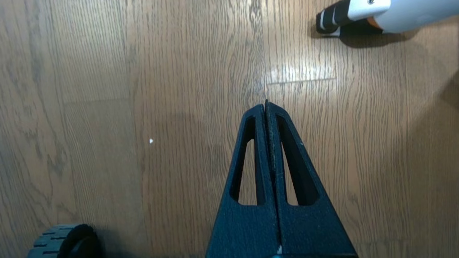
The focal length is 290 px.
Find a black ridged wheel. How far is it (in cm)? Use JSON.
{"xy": [67, 245], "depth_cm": 46.0}
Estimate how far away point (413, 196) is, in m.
0.536
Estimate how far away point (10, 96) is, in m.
0.539
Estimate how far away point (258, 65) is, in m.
0.522
